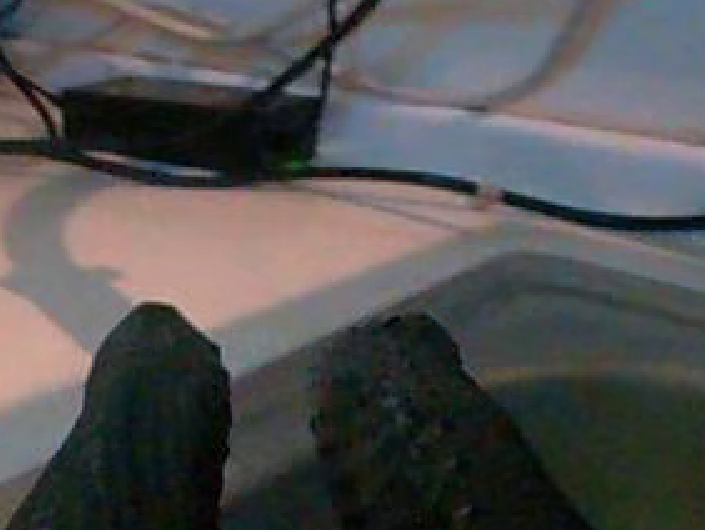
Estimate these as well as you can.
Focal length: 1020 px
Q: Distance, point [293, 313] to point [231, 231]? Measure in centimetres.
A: About 8.5 centimetres.
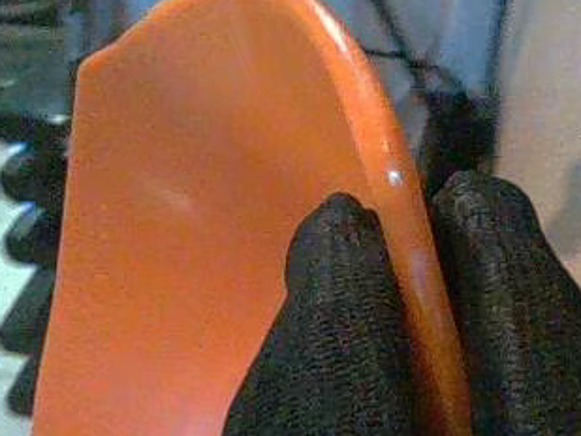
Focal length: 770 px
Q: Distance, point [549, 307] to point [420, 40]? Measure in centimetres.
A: About 43.4 centimetres.
